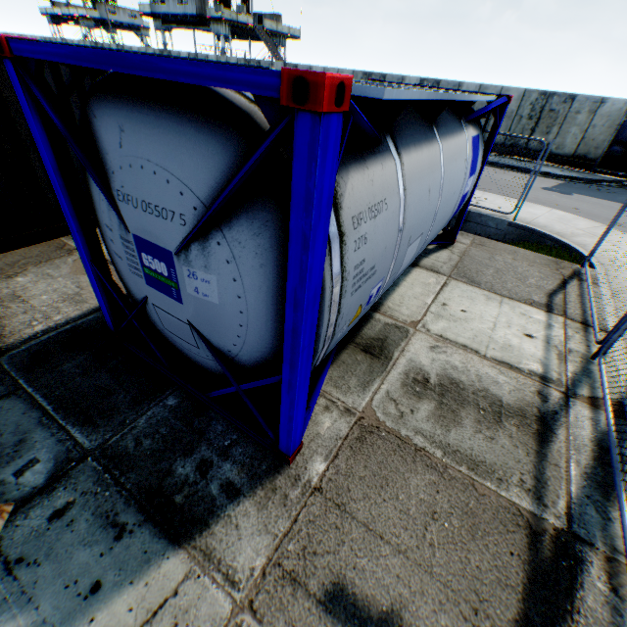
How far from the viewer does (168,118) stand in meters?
2.01

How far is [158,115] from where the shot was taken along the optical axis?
2045mm

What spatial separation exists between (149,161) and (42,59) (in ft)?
3.26

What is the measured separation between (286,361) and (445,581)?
213 centimetres

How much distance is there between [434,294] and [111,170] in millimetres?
5116

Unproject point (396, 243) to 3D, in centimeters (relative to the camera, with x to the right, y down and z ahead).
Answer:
(86, -73, 325)

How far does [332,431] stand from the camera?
3.36 m

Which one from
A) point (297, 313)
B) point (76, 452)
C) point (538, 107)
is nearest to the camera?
point (297, 313)

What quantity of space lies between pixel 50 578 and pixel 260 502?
4.97 ft

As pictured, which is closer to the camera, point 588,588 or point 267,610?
point 267,610

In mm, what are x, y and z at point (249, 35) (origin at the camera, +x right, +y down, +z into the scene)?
(-7305, -31617, 35688)

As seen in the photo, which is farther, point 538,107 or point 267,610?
point 538,107

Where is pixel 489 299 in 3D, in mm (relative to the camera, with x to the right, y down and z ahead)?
(3267, -264, 5824)

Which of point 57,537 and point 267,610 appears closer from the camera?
point 267,610

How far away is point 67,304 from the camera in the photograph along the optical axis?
15.1ft

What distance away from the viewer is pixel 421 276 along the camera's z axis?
20.6 feet

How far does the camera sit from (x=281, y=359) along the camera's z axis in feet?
8.55

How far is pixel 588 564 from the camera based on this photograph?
2607 millimetres

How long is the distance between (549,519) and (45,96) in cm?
555

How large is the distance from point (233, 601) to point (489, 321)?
16.4 feet

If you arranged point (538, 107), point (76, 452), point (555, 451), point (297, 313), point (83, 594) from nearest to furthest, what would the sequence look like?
point (297, 313), point (83, 594), point (76, 452), point (555, 451), point (538, 107)

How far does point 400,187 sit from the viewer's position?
3.00 m

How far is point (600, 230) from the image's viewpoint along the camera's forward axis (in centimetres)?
965
